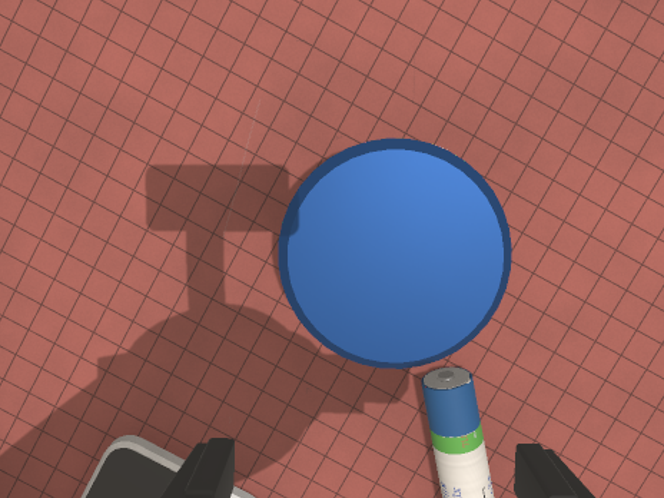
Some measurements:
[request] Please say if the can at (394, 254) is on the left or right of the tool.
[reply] Right
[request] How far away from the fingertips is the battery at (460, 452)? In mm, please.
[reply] ~100 mm
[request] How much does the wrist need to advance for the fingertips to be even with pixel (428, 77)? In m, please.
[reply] ~0.100 m
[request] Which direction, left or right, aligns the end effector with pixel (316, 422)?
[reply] Left
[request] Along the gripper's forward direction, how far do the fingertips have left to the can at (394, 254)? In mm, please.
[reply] ~66 mm
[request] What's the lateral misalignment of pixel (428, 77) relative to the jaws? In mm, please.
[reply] 28 mm to the right
